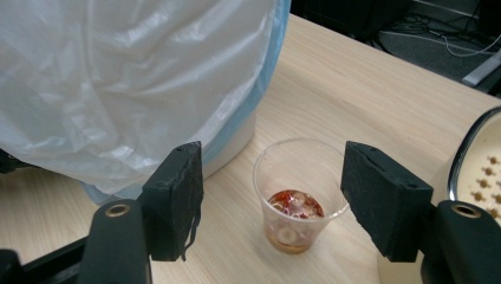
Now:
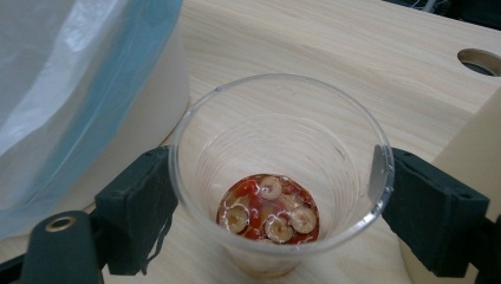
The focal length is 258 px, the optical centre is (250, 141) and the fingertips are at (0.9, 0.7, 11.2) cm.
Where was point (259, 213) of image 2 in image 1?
[289, 212]
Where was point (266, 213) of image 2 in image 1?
[293, 212]
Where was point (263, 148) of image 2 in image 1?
[298, 174]
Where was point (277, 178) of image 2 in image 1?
[303, 194]
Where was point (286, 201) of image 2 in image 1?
[306, 209]
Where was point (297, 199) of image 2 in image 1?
[313, 209]
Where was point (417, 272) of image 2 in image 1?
[386, 274]
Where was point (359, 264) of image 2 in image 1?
[347, 259]
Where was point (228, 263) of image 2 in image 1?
[265, 240]
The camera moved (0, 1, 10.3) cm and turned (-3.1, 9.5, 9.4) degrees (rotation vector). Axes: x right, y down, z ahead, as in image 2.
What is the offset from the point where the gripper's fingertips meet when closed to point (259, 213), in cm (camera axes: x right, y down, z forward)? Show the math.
Same point in image 1: (289, 212)
Lens distortion: small, but the parallax is too slight for a reliable depth
Estimated depth ≈ 13.8 cm
Right of the camera = (x - centre x) × depth / focal length = (259 - 250) × 13.8 / 258 = 0.5 cm
Down from the camera = (y - centre y) × depth / focal length = (213 - 141) × 13.8 / 258 = 3.9 cm
Offset = (right, down, depth) - fingertips = (0.5, 3.9, 13.8) - (0.9, 0.7, 11.2) = (-0.4, 3.2, 2.6) cm
If I closed now, would that point be between the fingertips? no
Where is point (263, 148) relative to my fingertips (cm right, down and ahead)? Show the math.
Same point in image 1: (298, 174)
Lens distortion: small
Corrected for the turn = (298, 174) rotated by (3.1, -9.5, -9.4) degrees = (258, 155)
Disparity in y = 155 - 148 = 7 px, too small to triangulate
Estimated depth ≈ 15.1 cm
Right of the camera = (x - centre x) × depth / focal length = (263 - 250) × 15.1 / 258 = 0.8 cm
Down from the camera = (y - centre y) × depth / focal length = (148 - 141) × 15.1 / 258 = 0.4 cm
Offset = (right, down, depth) - fingertips = (0.8, 0.4, 15.1) - (0.9, 0.7, 11.2) = (-0.1, -0.3, 3.9) cm
If I closed now, would that point be between the fingertips? no
